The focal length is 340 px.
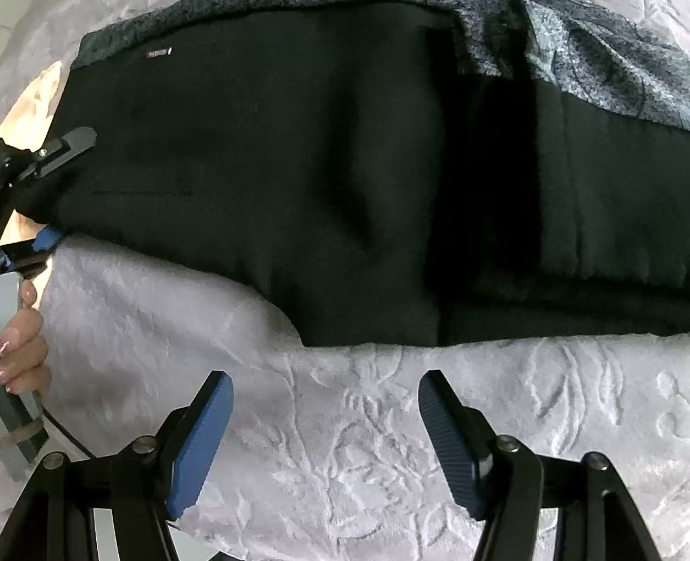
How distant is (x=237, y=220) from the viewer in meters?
0.150

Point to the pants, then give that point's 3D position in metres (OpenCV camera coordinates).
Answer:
(334, 163), at (-0.004, -0.050, 0.139)

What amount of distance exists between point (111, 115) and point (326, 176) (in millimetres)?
141

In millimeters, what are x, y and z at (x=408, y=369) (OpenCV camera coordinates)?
(30, 41, 152)

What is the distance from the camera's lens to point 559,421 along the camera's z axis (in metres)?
0.125

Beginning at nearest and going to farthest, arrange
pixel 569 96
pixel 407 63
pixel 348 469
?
pixel 569 96
pixel 407 63
pixel 348 469

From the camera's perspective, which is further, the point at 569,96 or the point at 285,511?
the point at 285,511

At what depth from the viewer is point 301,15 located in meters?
0.128

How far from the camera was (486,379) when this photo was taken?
14.0 centimetres

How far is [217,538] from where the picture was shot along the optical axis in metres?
0.176

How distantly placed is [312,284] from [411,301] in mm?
43

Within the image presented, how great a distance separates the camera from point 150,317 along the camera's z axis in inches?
7.18

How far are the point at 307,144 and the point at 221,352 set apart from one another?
4.60 inches

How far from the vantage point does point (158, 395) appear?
0.183 metres

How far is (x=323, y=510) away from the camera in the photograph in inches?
6.42

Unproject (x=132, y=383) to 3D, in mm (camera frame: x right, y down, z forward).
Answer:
(-142, 69, 187)

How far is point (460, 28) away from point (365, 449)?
210mm

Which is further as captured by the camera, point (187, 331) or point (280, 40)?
point (187, 331)
